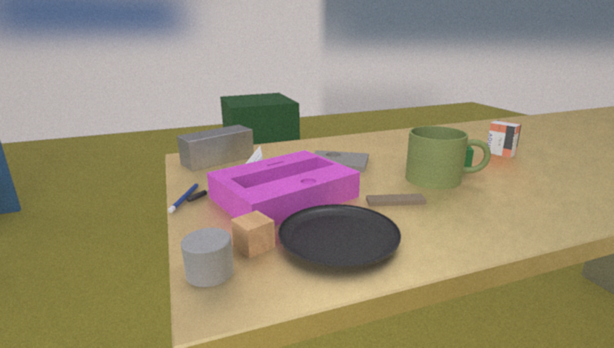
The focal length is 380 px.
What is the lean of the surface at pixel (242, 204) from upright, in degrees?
1°.

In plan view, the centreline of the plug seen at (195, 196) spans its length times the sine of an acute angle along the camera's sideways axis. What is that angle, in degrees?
32°.

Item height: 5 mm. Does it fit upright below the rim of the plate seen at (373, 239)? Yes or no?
Yes.

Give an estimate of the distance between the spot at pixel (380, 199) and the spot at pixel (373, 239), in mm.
104 mm.

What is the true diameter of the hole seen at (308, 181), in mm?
21 mm.

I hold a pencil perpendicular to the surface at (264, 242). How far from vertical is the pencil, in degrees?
90°.

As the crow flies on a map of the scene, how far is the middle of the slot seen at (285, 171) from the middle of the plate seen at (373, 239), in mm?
140 mm.

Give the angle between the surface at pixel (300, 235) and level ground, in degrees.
0°.

